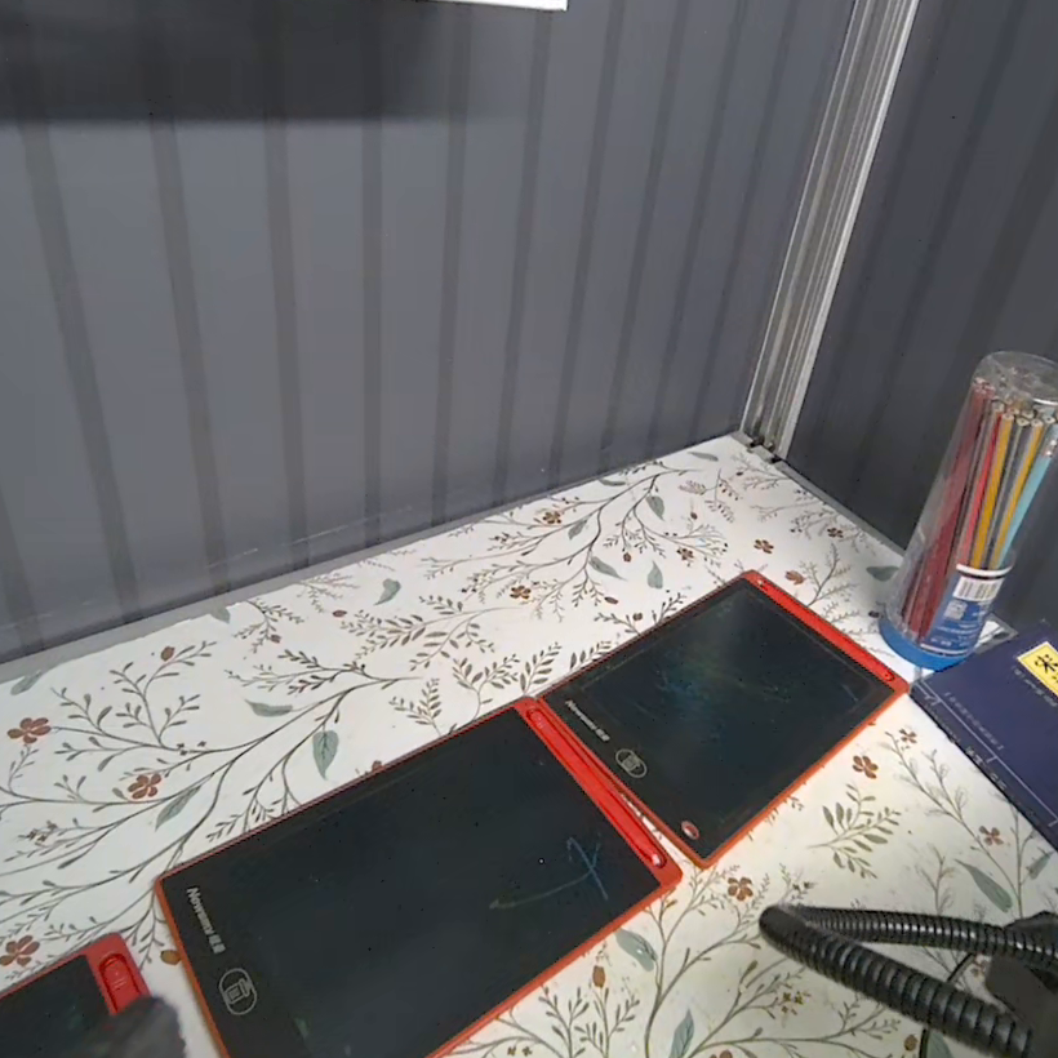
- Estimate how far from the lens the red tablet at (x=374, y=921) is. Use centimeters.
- Roughly 41.0 centimeters
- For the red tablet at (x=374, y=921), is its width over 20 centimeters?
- Nope
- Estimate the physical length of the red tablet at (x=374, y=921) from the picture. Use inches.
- Roughly 8.6 inches
